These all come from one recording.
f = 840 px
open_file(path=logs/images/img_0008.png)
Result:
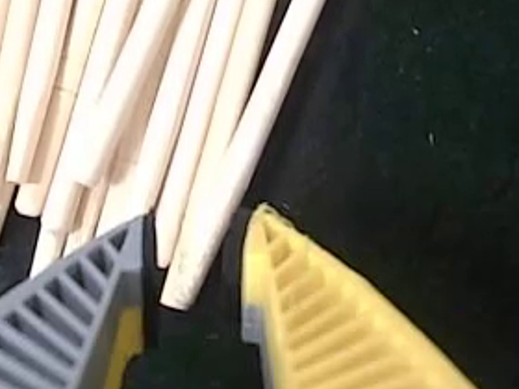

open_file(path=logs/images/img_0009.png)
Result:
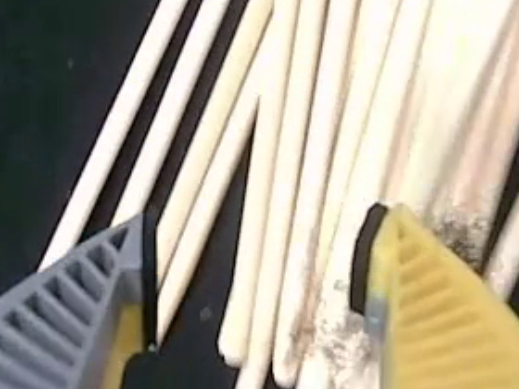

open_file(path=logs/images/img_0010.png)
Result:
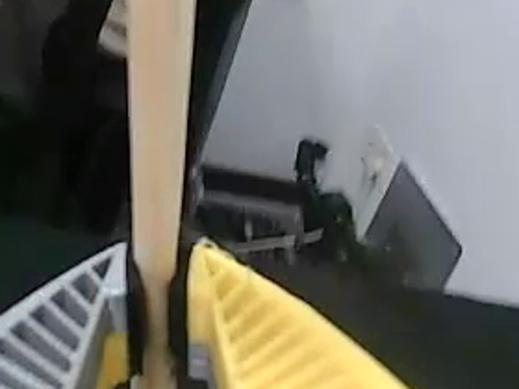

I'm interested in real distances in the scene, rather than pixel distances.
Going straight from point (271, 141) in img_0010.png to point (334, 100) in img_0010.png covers 15.7 centimeters.
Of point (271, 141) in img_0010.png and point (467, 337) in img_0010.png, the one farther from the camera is point (271, 141) in img_0010.png.
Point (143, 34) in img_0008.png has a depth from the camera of 14.5 centimeters.
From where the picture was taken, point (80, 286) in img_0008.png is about 11.6 centimeters away.
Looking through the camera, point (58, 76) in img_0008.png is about 15.1 centimeters away.
